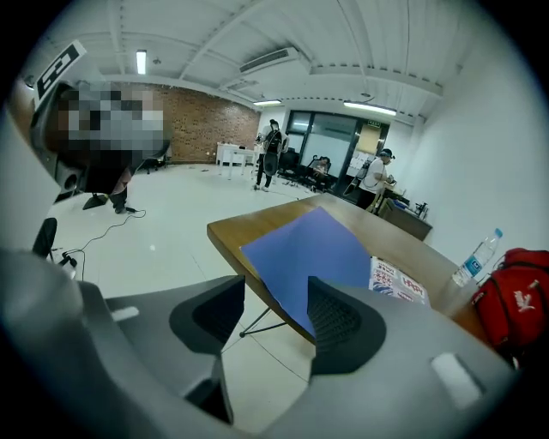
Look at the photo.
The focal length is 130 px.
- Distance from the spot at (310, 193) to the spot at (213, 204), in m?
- Roughly 2.42 m.
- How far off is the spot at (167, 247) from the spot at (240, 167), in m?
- Roughly 4.07 m.
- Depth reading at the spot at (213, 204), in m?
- Roughly 1.79 m.
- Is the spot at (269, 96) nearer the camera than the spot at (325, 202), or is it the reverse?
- The spot at (325, 202).
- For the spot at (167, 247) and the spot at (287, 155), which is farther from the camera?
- The spot at (287, 155).
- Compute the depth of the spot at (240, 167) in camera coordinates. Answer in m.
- Roughly 4.47 m.
